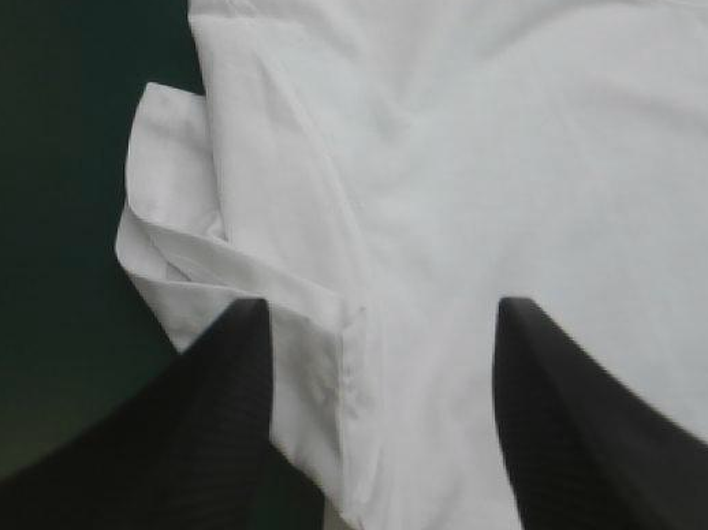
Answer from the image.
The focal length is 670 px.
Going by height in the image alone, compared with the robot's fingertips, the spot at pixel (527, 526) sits lower.
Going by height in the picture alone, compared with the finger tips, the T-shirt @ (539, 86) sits higher.
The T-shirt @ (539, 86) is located 0.22 m from the end effector's fingertips.
